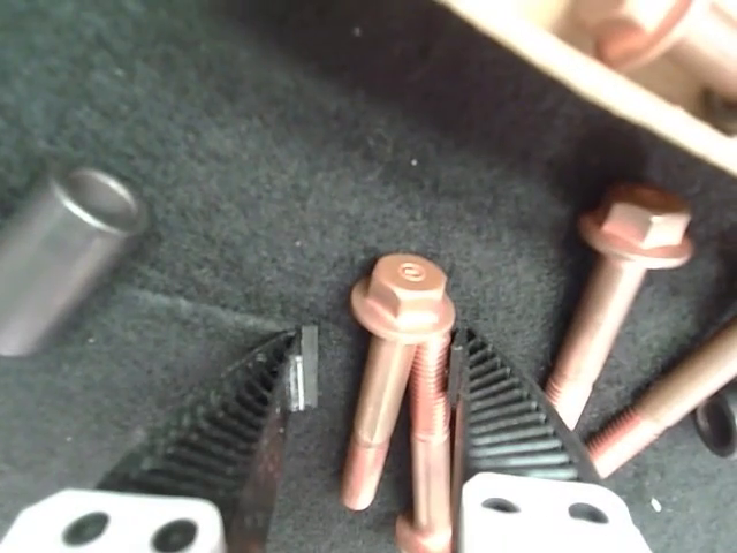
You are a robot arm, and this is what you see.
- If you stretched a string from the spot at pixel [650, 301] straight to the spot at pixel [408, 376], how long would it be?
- 0.059 m.
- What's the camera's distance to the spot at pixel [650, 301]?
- 0.121 m.
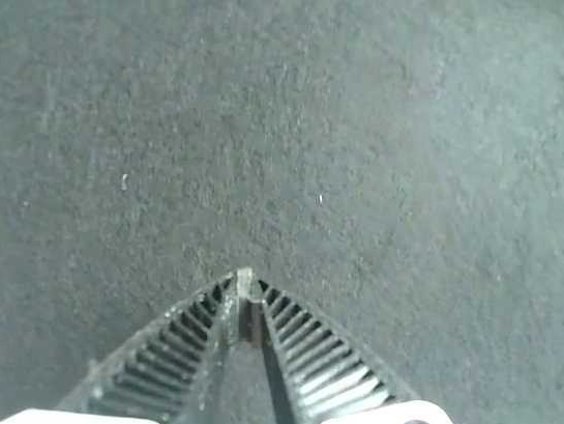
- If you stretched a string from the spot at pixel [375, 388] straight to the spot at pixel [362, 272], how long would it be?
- 0.064 m.
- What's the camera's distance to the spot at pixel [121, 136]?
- 0.150 m.
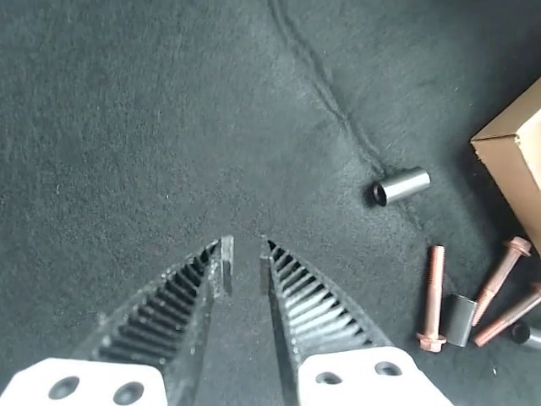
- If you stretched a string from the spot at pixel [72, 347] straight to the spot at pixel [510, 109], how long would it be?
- 0.314 m.
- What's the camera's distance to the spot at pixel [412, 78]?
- 0.253 m.
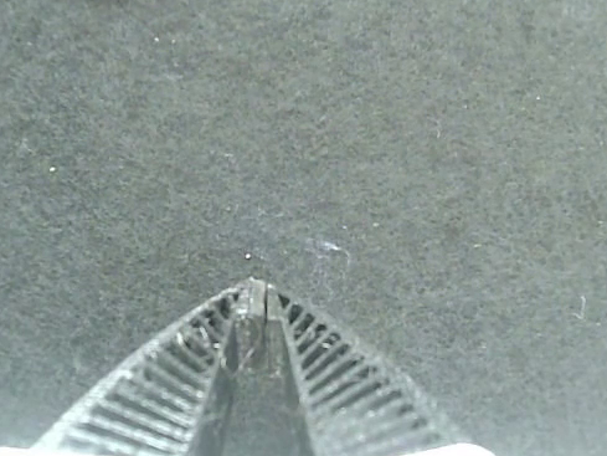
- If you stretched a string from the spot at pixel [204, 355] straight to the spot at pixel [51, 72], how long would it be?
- 0.096 m.
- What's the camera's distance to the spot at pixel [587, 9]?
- 0.150 m.
